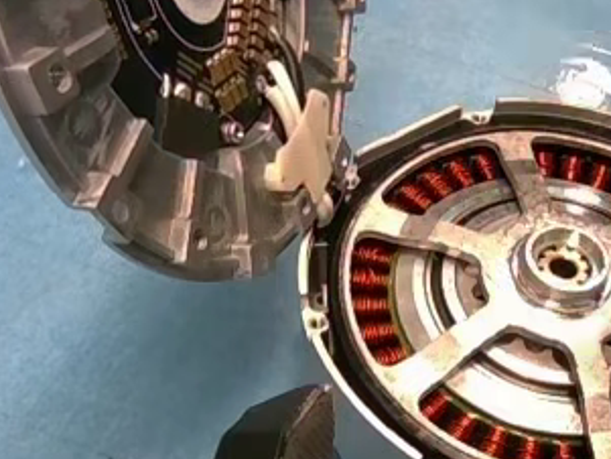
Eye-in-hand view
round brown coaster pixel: No round brown coaster visible.
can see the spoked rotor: True.
